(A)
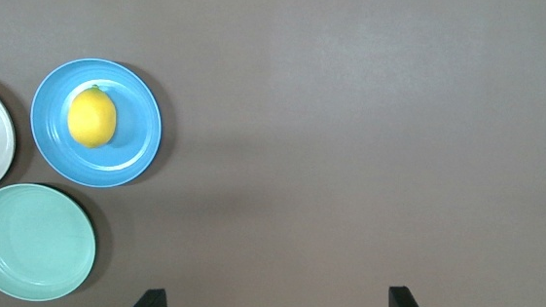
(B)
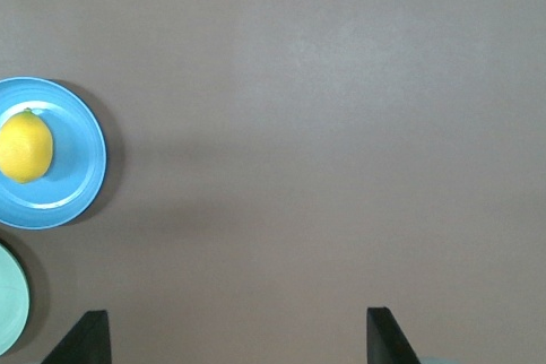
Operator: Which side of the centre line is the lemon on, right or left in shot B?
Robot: left
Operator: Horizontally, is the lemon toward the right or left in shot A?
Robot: left
